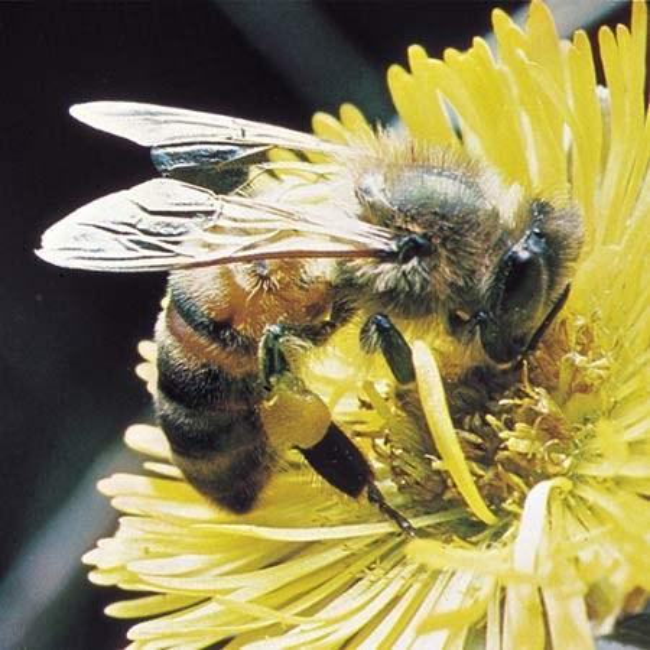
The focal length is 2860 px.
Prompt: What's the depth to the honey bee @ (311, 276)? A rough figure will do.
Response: 7 centimeters.

